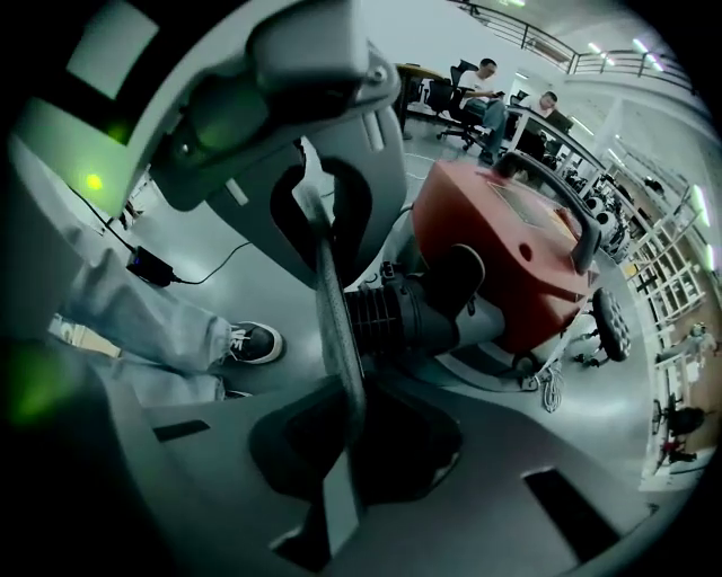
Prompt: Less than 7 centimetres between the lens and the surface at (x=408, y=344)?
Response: No.

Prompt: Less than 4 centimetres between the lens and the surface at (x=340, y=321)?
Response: No.

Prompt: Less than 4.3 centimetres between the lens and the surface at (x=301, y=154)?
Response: No.

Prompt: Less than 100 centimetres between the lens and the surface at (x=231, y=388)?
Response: Yes.

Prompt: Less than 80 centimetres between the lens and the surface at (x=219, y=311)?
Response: Yes.

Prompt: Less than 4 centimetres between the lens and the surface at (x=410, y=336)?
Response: No.

